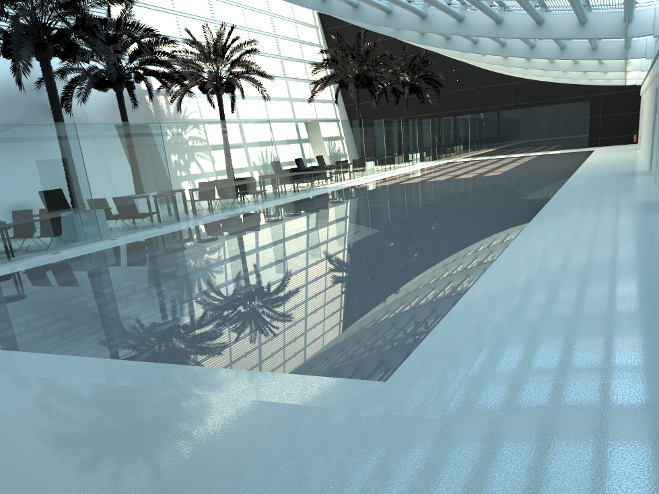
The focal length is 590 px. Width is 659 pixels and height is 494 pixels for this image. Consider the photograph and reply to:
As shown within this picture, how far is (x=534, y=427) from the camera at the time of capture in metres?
3.16

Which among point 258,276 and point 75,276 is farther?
point 75,276

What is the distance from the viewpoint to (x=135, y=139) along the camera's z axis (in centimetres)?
1557

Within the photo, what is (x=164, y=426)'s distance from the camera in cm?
364

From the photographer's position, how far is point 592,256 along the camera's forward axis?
738cm

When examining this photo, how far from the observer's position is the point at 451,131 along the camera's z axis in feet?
131

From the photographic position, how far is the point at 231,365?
4.80 metres

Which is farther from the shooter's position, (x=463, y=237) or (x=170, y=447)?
(x=463, y=237)

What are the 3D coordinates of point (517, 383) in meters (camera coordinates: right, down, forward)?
(1.24, 0.89, 3.78)

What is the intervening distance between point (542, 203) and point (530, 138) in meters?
26.2

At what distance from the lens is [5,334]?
6586mm

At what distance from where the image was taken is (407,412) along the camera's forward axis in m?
3.54

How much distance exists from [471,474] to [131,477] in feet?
5.94

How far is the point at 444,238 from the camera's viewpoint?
10.0 metres

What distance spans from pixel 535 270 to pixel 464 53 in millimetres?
22793

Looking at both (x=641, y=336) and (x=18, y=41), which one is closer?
(x=641, y=336)

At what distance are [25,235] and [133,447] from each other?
10546mm

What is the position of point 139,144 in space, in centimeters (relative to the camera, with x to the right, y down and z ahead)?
(-482, -255, 1569)

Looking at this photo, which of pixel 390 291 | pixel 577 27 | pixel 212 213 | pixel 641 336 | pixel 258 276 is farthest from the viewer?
pixel 212 213

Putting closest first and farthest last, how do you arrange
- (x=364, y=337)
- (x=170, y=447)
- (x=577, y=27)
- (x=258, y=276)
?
1. (x=170, y=447)
2. (x=364, y=337)
3. (x=258, y=276)
4. (x=577, y=27)

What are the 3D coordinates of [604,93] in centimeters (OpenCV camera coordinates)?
(1631, -891, 3696)

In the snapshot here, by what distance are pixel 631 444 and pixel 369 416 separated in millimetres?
1446

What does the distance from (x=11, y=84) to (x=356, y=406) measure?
20.7 metres
